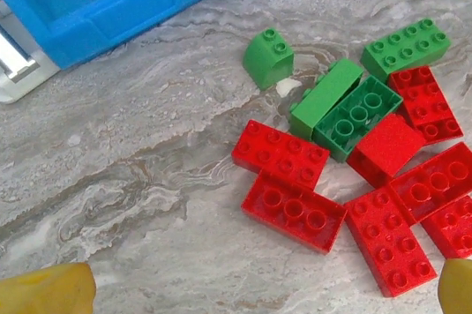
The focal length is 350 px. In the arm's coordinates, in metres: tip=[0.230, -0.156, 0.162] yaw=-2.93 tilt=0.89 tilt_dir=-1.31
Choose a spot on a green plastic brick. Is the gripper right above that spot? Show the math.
Green plastic brick: pixel (373, 100)
Going straight down, the gripper lands at: (275, 301)
Error right in the picture ≈ 0.076 m
Error up in the picture ≈ 0.139 m
Picture right, in the arm's axes = (cos(yaw), sin(yaw)) = (cos(-2.93), sin(-2.93)) = (-0.978, -0.210)
Picture up, in the arm's axes = (-sin(yaw), cos(yaw)) = (0.210, -0.978)
Move = error right × picture right + error up × picture up = 0.076 × (-0.978, -0.210) + 0.139 × (0.210, -0.978) = (-0.045, -0.152) m
New position = tip + move = (0.230, -0.156) + (-0.045, -0.152) = (0.185, -0.308) m
Length of the move = √((-0.045)² + (-0.152)²) = 0.159 m
Lined up (within 0.02 m)? 0.159 ≥ 0.02, so no
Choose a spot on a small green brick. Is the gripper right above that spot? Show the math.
Small green brick: pixel (269, 57)
Going straight down, the gripper lands at: (275, 301)
Error right in the picture ≈ -0.003 m
Error up in the picture ≈ 0.173 m
Picture right, in the arm's axes = (cos(yaw), sin(yaw)) = (cos(-2.93), sin(-2.93)) = (-0.978, -0.210)
Picture up, in the arm's axes = (-sin(yaw), cos(yaw)) = (0.210, -0.978)
Move = error right × picture right + error up × picture up = -0.003 × (-0.978, -0.210) + 0.173 × (0.210, -0.978) = (0.039, -0.169) m
New position = tip + move = (0.230, -0.156) + (0.039, -0.169) = (0.269, -0.325) m
Length of the move = √(0.039² + (-0.169)²) = 0.173 m
Lined up (within 0.02 m)? 0.173 ≥ 0.02, so no
